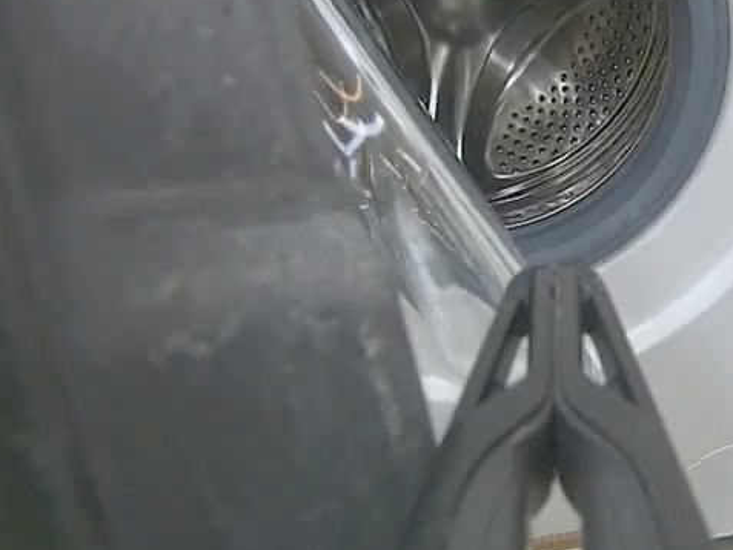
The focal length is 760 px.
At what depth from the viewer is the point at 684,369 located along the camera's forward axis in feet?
1.881

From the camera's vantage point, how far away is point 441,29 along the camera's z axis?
2.763 ft

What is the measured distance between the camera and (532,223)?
1.882 ft

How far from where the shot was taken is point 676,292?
0.553 m

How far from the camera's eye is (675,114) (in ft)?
1.642
